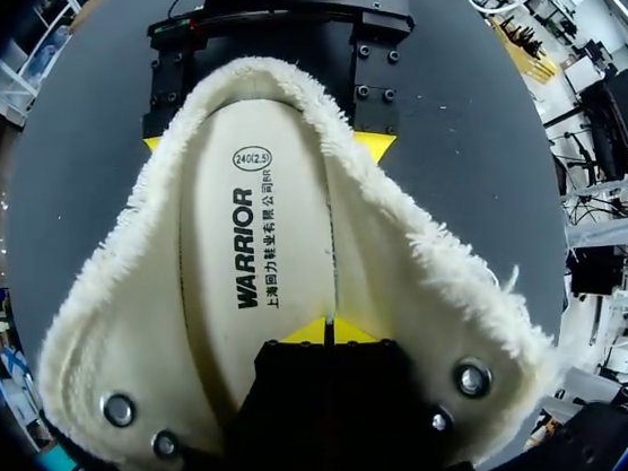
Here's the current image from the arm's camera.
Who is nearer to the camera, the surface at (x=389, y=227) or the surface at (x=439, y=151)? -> surface at (x=389, y=227)
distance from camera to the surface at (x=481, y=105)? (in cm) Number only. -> 13.5
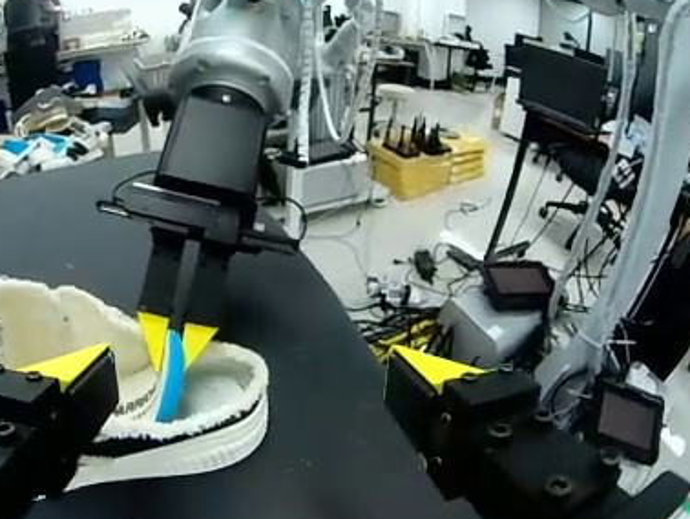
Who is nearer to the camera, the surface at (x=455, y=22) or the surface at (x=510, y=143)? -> surface at (x=510, y=143)
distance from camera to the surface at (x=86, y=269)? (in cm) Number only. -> 33.0
